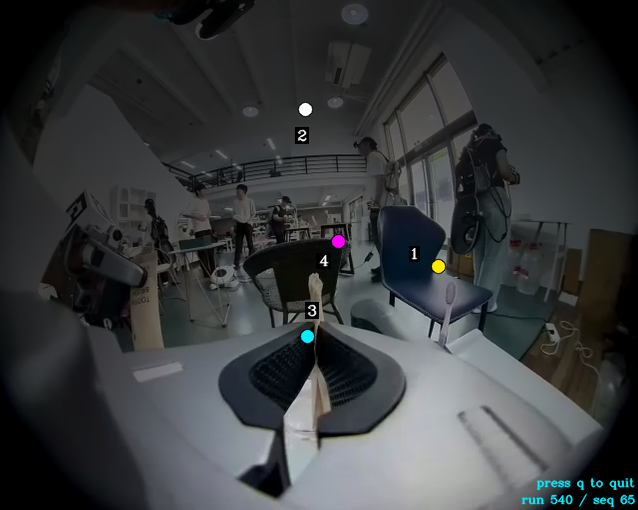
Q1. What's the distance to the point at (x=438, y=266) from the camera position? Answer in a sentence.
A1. The photo places the point at (x=438, y=266) at a depth of 2086 millimeters.

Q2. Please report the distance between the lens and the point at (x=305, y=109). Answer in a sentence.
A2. From the viewpoint of this photo, the point at (x=305, y=109) is 4353 millimeters away.

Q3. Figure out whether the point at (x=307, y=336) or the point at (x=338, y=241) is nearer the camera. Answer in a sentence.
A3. The nearer to the camera, of the point at (x=338, y=241) and the point at (x=307, y=336), is the point at (x=307, y=336).

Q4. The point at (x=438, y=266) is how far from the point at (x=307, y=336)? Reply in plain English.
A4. Straight-line distance, the point at (x=307, y=336) to the point at (x=438, y=266): 2768 millimeters.

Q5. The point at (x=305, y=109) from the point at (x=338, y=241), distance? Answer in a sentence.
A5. In the real scene, the point at (x=305, y=109) and the point at (x=338, y=241) are separated by 6368 millimeters, point to point.

